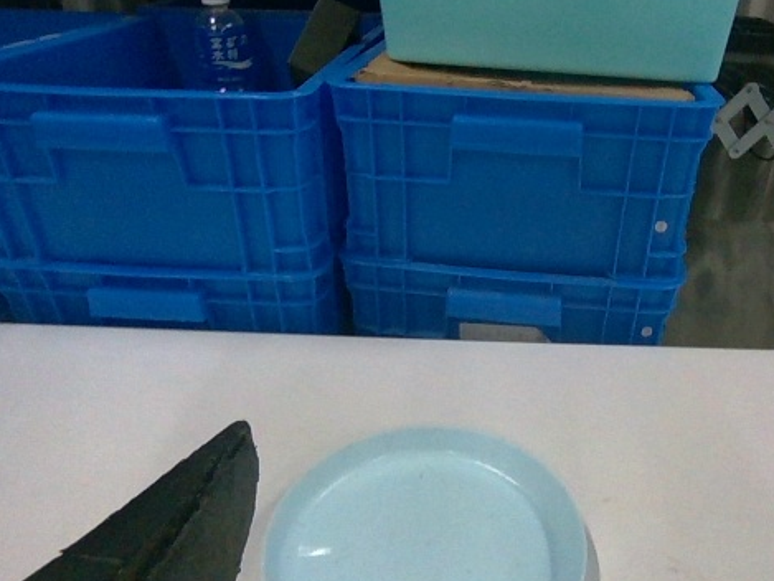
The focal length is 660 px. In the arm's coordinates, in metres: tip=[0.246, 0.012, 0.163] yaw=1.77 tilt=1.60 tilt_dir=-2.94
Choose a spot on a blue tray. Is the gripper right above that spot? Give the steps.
Blue tray: at (428, 571)
Going straight down, the gripper lands: below the picture
Error right in the picture ≈ -0.032 m
Error up in the picture ≈ 0.179 m
Picture right, in the arm's axes = (cos(yaw), sin(yaw)) = (cos(1.77), sin(1.77)) = (-0.198, 0.980)
Picture up, in the arm's axes = (-sin(yaw), cos(yaw)) = (-0.980, -0.198)
Move = error right * picture right + error up * picture up = -0.032 * (-0.198, 0.980) + 0.179 * (-0.980, -0.198) = (-0.169, -0.067) m
Goal = tip + move = (0.246, 0.012) + (-0.169, -0.067) = (0.077, -0.055) m
Distance to move = sqrt((-0.169)^2 + (-0.067)^2) = 0.182 m
Lined up (within 0.02 m)? 0.182 >= 0.02, so no
